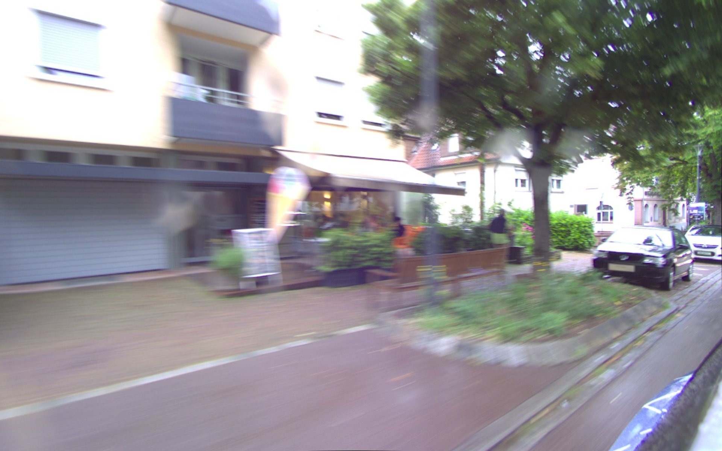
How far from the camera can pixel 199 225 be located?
11.9m

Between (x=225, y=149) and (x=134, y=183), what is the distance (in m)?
2.35

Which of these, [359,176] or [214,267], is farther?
[359,176]

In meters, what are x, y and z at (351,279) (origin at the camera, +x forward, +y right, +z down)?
(7.96, -0.11, 1.20)

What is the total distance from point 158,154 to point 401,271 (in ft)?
25.5

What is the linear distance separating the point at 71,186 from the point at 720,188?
29.5m

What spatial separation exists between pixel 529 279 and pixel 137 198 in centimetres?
919

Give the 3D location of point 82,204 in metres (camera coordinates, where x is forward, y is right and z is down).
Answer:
(8.42, -6.18, -0.36)

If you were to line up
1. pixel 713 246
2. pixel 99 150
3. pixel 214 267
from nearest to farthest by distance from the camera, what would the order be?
1. pixel 214 267
2. pixel 99 150
3. pixel 713 246

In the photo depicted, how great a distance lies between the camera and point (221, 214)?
11.0 m

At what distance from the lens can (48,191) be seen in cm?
808

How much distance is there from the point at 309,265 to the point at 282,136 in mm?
3401

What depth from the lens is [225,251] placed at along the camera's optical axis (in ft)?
22.1

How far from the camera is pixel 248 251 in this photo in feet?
22.3

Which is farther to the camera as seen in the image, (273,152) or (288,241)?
(288,241)

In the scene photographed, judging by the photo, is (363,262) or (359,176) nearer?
(363,262)

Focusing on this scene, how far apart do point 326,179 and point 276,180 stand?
350cm

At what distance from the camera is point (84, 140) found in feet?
27.2

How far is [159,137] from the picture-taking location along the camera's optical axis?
30.2 feet

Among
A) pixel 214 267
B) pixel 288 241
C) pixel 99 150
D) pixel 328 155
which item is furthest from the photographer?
pixel 288 241

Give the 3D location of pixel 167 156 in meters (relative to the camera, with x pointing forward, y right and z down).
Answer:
(9.35, -4.73, -1.55)

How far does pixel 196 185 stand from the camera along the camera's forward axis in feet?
34.6

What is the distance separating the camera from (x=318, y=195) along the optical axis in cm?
1881
